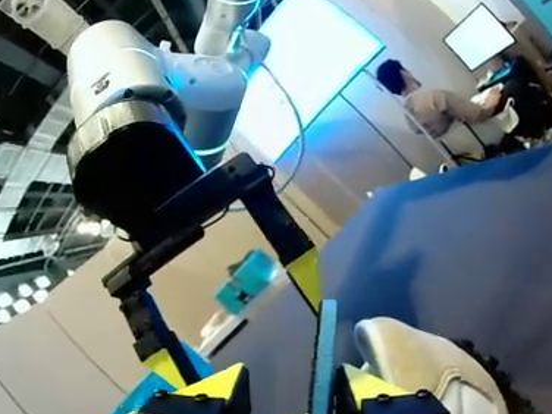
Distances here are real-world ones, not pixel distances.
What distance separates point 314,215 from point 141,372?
1.863 metres

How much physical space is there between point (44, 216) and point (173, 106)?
826.4cm

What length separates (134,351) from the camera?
2.144m

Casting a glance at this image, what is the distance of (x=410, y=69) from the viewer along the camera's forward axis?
2099 millimetres

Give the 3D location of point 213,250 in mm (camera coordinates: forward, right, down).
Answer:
(2423, -498, 337)

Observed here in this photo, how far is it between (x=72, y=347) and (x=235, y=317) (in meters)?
1.413

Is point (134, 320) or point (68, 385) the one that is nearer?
point (134, 320)

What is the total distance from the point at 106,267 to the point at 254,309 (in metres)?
1.630

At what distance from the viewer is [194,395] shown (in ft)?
0.276

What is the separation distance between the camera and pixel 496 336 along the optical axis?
17.3cm

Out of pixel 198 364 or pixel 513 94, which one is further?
pixel 513 94

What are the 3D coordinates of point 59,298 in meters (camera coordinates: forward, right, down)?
(1.995, -1.775, 0.669)

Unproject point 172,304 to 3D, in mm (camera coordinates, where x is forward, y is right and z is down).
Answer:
(2527, -920, 833)

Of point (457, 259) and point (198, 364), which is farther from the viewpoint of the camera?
point (198, 364)

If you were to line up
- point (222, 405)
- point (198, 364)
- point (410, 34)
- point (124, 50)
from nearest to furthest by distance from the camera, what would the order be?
point (222, 405), point (124, 50), point (198, 364), point (410, 34)

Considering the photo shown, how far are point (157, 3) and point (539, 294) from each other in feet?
22.444

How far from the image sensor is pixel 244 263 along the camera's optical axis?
5.288 feet

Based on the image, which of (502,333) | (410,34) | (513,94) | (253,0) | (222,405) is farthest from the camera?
(410,34)

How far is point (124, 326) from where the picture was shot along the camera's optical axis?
2.236 meters

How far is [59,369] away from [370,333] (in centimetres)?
246.9

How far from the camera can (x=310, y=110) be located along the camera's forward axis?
183.8cm

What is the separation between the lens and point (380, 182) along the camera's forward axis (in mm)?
2084

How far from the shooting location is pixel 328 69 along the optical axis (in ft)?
5.560
